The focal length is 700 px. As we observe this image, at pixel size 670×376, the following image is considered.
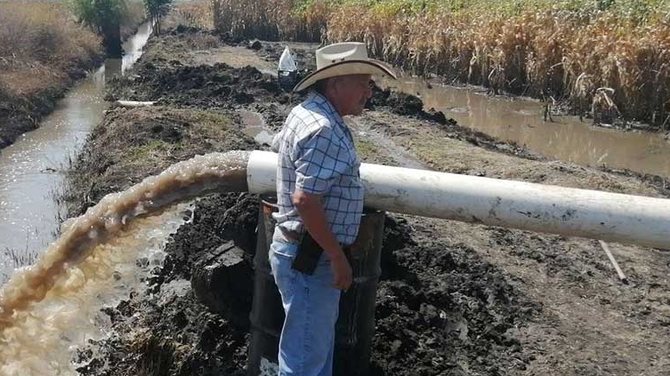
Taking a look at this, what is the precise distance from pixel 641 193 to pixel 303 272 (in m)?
6.51

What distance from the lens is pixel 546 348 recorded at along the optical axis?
14.8 feet

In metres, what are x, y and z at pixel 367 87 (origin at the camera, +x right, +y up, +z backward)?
(0.14, 0.45, -3.17)

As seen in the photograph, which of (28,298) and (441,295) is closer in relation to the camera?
(28,298)

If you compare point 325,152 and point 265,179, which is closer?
point 325,152

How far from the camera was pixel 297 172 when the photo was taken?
295cm

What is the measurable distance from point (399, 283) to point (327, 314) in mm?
1926

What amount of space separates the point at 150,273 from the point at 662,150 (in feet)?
31.7

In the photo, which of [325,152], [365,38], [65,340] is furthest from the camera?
[365,38]

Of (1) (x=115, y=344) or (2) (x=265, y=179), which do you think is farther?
(1) (x=115, y=344)

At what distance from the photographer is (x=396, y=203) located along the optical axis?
3.74 meters

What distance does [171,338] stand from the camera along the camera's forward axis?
4.52 m

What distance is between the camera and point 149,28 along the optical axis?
59.2 meters

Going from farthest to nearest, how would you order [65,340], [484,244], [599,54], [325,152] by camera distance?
1. [599,54]
2. [484,244]
3. [65,340]
4. [325,152]

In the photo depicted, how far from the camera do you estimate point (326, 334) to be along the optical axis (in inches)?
131

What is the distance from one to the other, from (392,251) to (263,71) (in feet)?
54.9

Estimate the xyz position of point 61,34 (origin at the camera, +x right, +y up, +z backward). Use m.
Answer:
(-9.89, 5.57, -25.42)

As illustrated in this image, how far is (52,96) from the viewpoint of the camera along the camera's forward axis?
1821 cm

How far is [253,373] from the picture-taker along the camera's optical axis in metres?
3.96

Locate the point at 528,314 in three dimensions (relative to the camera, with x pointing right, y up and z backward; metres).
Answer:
(1.36, -0.89, -4.96)

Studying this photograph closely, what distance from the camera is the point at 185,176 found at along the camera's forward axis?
13.7 feet

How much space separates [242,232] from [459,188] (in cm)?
160

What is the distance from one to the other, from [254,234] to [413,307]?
1.28 metres
